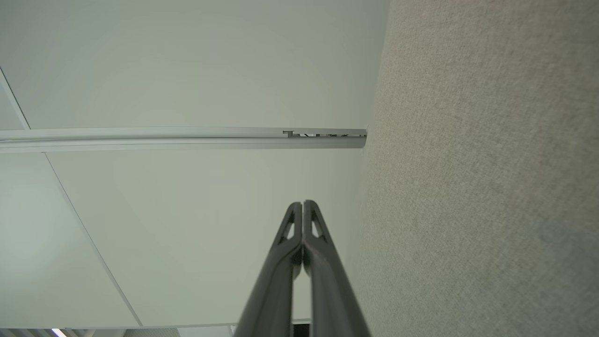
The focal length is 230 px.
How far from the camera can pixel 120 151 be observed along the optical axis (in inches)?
26.18

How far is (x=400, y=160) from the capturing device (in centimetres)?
26.9

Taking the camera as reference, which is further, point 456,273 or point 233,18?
point 233,18

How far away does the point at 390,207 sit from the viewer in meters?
0.294

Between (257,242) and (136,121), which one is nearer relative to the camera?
(136,121)

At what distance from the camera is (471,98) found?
159mm

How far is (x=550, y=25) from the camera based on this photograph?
102 mm

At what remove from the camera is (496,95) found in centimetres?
13.7

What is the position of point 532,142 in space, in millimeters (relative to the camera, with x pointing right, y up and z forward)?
(120, 13, 114)

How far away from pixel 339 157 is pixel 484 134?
0.585 meters

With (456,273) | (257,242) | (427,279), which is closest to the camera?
(456,273)

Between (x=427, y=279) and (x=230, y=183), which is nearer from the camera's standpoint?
(x=427, y=279)

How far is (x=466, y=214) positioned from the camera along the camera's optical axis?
16.1 cm

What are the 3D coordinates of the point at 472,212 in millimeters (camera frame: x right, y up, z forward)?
(118, -30, 155)

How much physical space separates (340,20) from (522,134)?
0.561 meters

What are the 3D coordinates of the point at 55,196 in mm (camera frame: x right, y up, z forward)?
(-767, -93, 702)

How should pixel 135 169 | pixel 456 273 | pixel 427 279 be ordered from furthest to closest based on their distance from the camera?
pixel 135 169, pixel 427 279, pixel 456 273

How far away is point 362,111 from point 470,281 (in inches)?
22.55

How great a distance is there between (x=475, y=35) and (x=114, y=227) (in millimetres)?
1024

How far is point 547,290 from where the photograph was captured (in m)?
0.105

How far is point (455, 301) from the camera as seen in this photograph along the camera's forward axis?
0.556 ft

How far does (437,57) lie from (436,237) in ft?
0.515

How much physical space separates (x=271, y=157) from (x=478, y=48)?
0.598 m
